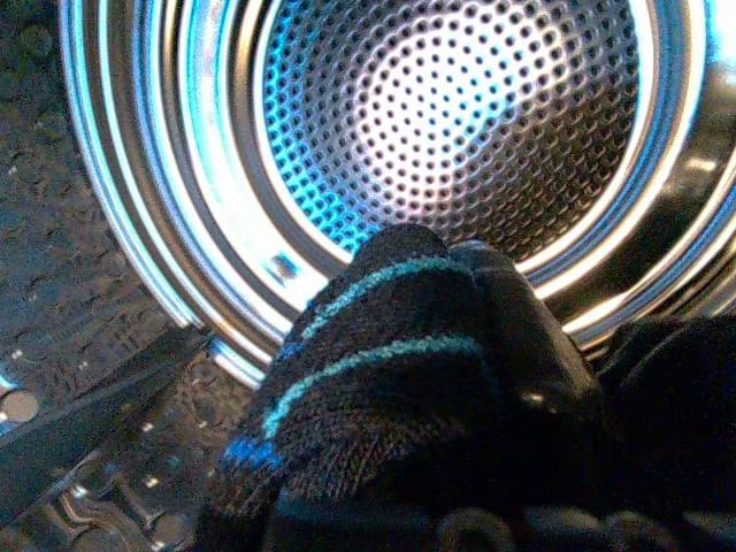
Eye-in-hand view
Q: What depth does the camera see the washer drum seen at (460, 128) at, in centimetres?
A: 40.3 centimetres
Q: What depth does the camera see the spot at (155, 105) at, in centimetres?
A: 40.8 centimetres
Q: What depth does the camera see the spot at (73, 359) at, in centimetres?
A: 35.2 centimetres
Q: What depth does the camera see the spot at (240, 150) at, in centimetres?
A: 43.9 centimetres
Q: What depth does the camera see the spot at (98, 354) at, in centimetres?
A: 36.2 centimetres
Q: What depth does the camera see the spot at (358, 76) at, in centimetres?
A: 42.1 centimetres
